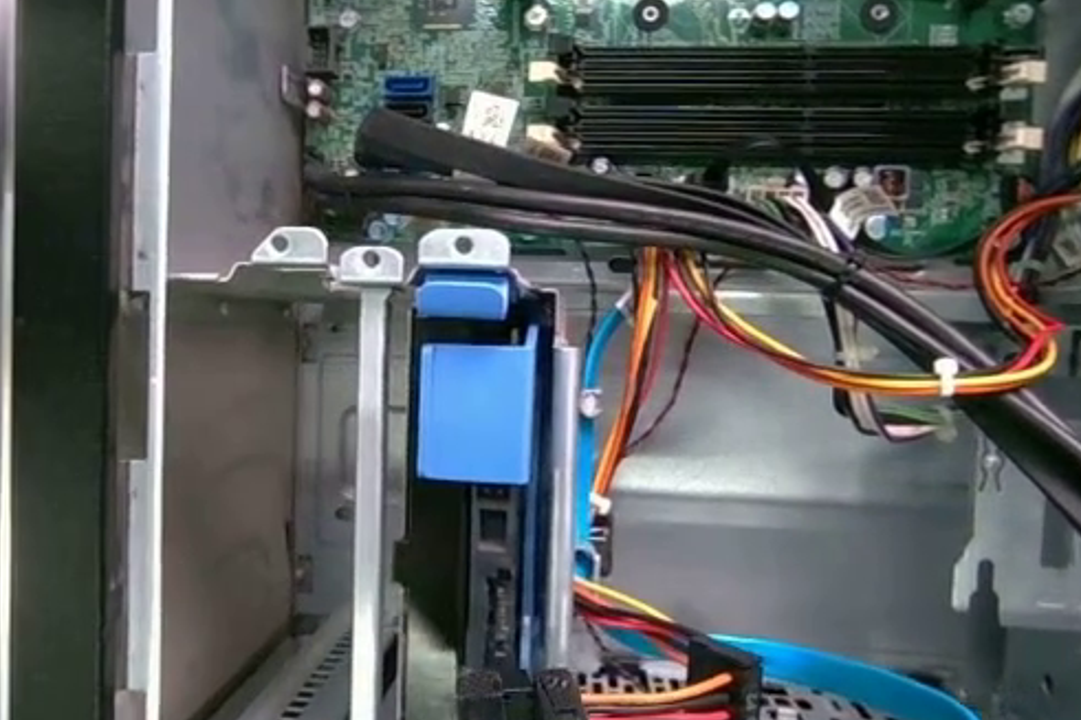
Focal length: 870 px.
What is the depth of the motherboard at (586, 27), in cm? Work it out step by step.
Actual size ≈ 24.5 cm
Opposite edges: (311, 20), (1037, 41)
Size in pixels = √((1037 − 311)² + (41 − 20)²) = 726 px
Depth = focal length × actual size / size in pixels = 870 × 24.5 / 726 = 29.4 cm
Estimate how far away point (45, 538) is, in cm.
16.0
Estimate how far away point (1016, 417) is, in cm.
20.8
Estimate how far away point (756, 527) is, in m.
0.314
